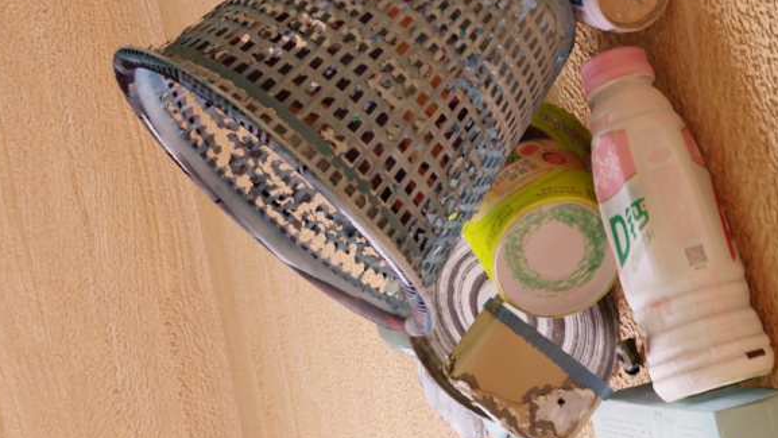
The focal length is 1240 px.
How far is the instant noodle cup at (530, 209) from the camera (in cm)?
77.1
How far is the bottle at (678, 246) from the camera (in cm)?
69.3
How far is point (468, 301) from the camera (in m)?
0.89
